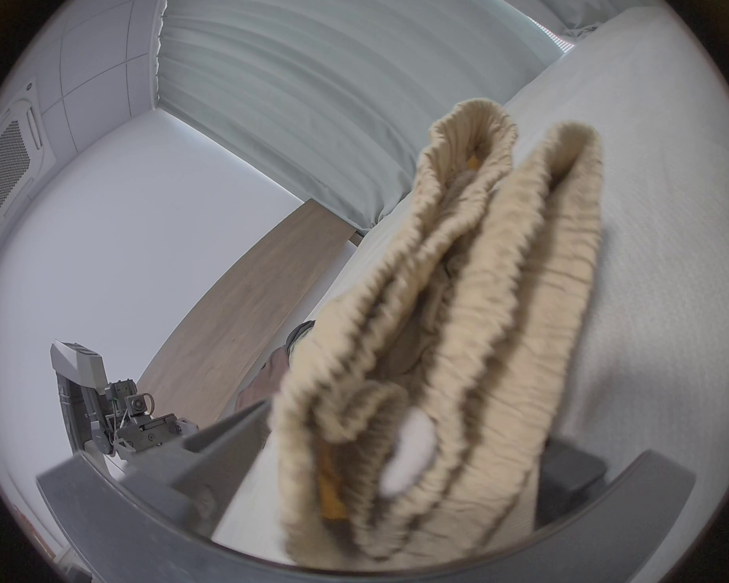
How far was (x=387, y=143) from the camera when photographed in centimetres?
87.0

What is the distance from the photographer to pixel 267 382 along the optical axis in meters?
0.427

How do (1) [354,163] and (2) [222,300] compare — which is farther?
(1) [354,163]

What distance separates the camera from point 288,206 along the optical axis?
1.275 metres

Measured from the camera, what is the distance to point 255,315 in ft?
2.926

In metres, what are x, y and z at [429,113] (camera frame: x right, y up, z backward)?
(0.280, 0.762, -0.689)

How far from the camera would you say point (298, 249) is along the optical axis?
1116mm

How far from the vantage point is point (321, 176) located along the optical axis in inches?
45.46

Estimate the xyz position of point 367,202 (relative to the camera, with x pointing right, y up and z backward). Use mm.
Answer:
(18, 529, -1162)

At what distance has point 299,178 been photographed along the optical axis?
1.204m

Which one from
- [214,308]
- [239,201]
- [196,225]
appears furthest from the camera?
[239,201]

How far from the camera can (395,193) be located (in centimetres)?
104.3

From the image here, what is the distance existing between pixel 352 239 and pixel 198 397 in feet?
3.952

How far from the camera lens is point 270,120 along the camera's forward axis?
3.092 feet

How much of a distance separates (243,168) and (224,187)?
0.240 m

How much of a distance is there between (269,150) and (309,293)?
0.992 metres

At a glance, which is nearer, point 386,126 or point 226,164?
point 386,126

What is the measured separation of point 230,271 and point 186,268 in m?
0.260

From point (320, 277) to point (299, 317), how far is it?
249 millimetres

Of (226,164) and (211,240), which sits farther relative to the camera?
(226,164)

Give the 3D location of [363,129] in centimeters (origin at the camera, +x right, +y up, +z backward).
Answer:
(-0.2, 78.0, -83.7)

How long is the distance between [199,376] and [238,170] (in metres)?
1.346

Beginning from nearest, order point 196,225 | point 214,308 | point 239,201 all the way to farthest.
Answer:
point 214,308
point 196,225
point 239,201
